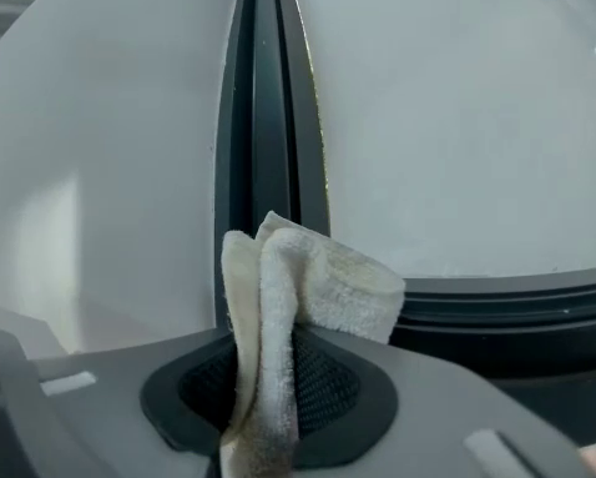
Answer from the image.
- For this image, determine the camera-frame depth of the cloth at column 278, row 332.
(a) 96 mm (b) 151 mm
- (a) 96 mm
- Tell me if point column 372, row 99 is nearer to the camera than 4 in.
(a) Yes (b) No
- (b) No
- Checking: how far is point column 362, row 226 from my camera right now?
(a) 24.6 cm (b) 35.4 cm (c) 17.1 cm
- (c) 17.1 cm
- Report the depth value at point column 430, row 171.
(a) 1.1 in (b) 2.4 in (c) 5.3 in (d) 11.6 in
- (c) 5.3 in
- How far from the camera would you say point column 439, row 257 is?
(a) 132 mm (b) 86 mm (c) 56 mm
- (a) 132 mm
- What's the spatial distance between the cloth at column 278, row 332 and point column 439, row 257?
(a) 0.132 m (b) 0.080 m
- (a) 0.132 m
